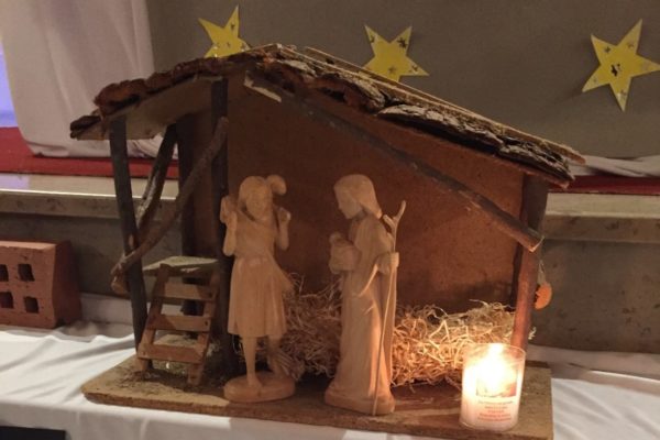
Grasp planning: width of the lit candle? Approximately 5.4 cm.
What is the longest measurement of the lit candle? It's about 8.1 cm long.
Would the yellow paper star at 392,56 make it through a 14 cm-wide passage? yes
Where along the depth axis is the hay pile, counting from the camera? It's 104.4 cm away.
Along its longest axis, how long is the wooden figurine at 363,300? 22.6 cm or so.
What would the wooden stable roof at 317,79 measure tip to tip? Best guess, 44.1 cm.
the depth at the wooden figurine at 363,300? 96.2 cm.
